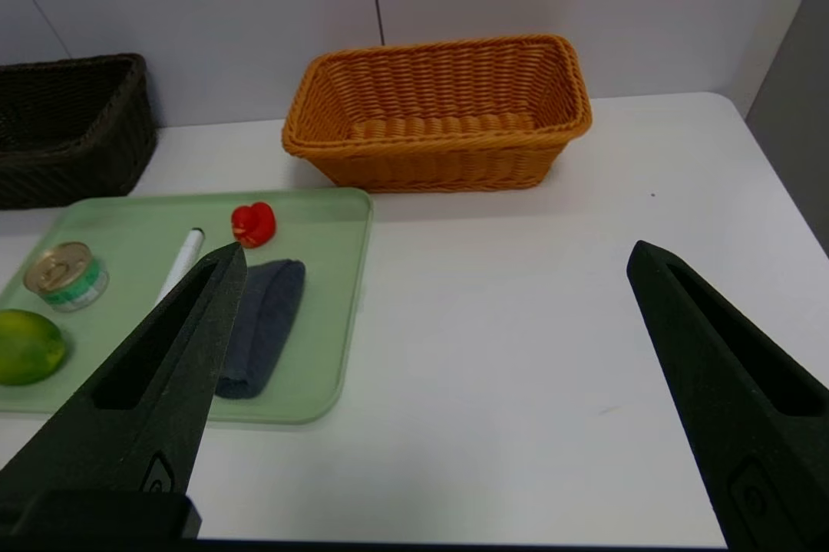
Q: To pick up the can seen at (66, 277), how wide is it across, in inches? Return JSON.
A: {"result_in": 2.7}
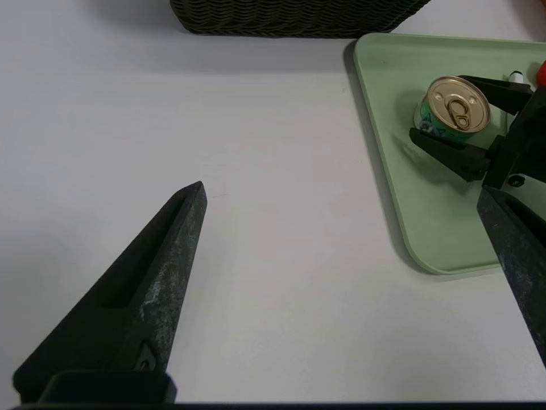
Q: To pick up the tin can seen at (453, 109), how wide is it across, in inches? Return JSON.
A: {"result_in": 2.7}
